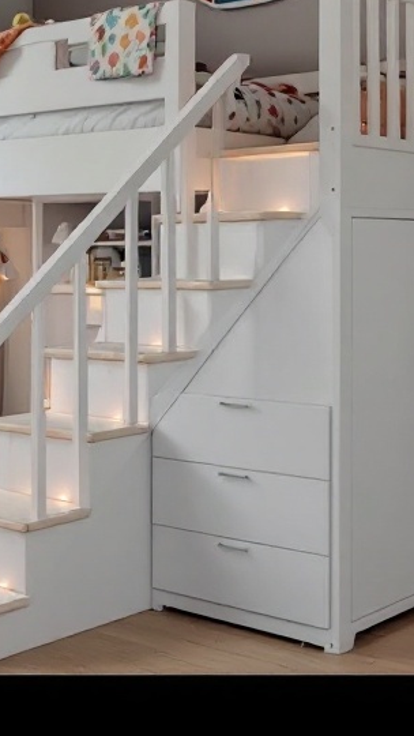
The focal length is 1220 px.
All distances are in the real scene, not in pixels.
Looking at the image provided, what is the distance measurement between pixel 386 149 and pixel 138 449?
1.12 meters

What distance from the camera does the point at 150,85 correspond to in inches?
143

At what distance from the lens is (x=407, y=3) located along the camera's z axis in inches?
138

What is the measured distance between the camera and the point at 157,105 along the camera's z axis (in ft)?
12.0

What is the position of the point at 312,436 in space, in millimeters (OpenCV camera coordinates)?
(285, 186, 3338)

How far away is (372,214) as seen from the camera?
11.2ft

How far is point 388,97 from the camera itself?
11.3 feet

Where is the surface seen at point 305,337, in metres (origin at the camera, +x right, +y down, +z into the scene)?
(0.27, -0.08, 3.38)

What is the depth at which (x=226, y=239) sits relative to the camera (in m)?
3.61

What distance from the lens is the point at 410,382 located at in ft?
11.9

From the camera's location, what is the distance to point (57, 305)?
17.8 ft

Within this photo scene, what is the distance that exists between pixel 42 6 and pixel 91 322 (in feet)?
7.28

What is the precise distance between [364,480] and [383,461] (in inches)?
4.6

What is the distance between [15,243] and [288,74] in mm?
1552

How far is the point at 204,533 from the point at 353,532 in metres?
0.45

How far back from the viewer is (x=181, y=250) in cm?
371

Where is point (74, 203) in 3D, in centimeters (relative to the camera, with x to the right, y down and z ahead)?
(-59, -73, 537)

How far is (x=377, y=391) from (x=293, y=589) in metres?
0.60
